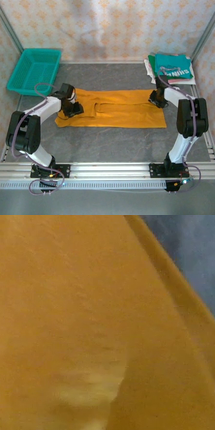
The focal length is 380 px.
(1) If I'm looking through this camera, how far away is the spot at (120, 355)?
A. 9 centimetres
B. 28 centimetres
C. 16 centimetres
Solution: A
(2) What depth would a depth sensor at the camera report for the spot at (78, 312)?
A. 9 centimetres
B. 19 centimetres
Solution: A
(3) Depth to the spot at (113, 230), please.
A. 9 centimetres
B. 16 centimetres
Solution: A
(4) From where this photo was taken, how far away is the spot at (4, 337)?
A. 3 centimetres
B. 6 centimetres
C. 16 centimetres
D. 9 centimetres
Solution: D
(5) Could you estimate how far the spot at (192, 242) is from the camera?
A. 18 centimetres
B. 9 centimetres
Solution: B
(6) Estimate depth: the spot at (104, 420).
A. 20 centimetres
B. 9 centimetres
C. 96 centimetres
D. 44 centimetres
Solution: B
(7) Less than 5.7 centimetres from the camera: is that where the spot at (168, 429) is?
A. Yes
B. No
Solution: B
